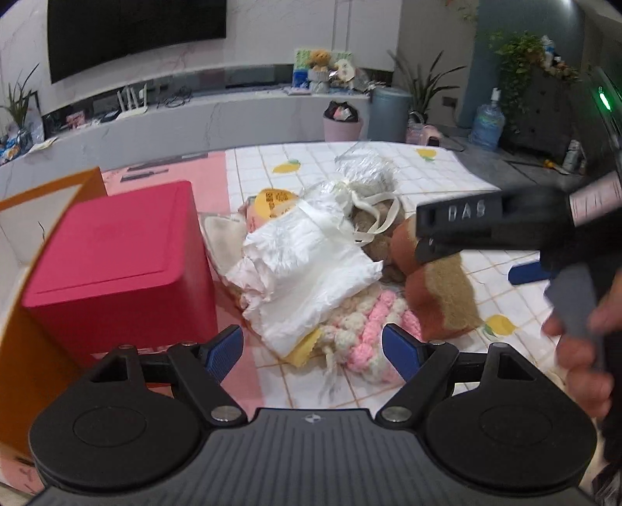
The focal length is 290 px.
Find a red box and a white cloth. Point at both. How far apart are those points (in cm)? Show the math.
Red box: at (121, 273), depth ≈ 13.5 cm
White cloth: at (303, 262), depth ≈ 22.5 cm
Difference in the image plane ≈ 9.8 cm
Depth difference = 22.5 − 13.5 = 9.0 cm
Total distance = √(difference in the image plane² + depth difference²) = √(9.8² + 9.0²) = 13.3 cm
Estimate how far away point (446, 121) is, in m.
2.139
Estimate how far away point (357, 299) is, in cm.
23.7
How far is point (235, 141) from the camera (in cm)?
158.1
